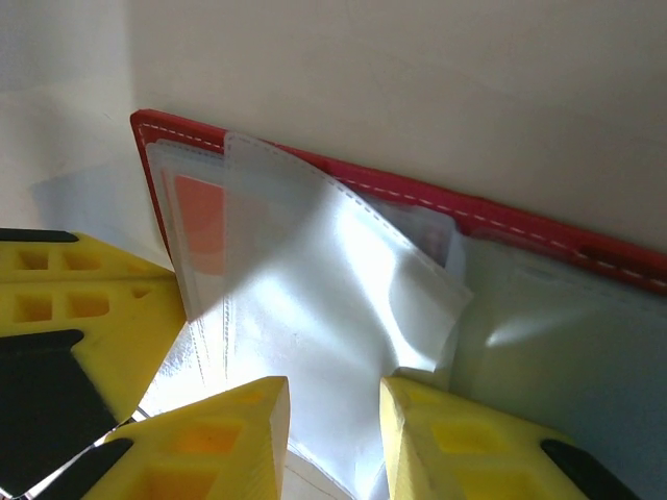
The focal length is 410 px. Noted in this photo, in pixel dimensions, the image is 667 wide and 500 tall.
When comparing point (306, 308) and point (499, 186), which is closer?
point (499, 186)

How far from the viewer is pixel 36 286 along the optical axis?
0.107 m

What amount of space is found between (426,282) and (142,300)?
0.273 ft

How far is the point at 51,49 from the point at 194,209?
2.81 inches

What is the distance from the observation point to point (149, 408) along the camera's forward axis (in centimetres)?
23.9

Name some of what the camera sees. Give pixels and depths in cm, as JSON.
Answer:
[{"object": "crumpled leaf", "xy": [313, 281], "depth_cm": 9.1}, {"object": "orange card", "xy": [199, 219], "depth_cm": 10.3}]

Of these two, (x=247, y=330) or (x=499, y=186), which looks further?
(x=247, y=330)

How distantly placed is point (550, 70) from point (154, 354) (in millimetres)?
119

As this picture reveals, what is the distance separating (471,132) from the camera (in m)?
0.061

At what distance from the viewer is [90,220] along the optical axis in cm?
16.4

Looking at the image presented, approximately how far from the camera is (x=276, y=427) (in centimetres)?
7.6

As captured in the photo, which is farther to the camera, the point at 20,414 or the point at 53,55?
the point at 53,55

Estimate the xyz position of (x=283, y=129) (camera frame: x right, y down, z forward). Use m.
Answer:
(-0.010, -0.024, 0.082)

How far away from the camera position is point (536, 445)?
0.203 ft

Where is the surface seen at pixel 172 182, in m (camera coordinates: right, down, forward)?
(-0.039, -0.017, 0.101)

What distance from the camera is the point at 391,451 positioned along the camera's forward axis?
0.083 m

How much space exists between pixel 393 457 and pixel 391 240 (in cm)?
4.4

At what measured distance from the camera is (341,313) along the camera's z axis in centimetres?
9.0
